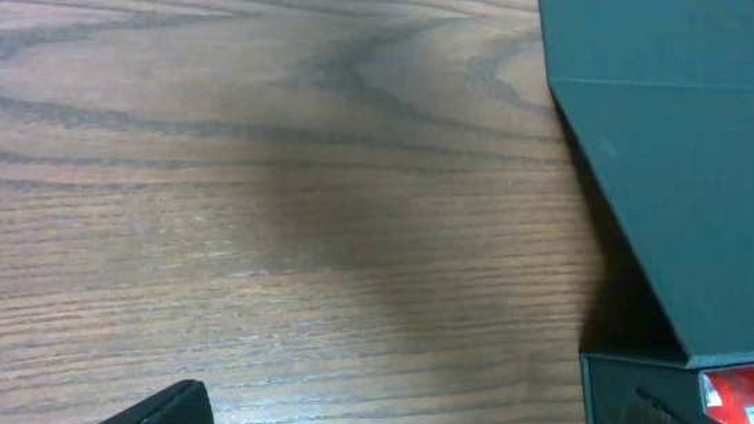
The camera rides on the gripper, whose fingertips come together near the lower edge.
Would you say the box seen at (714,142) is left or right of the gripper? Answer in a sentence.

To center on the box seen at (714,142), the arm must translate right.

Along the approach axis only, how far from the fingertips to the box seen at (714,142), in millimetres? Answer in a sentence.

Measured along the approach axis, the fingertips are short of the box seen at (714,142) by 204 mm.

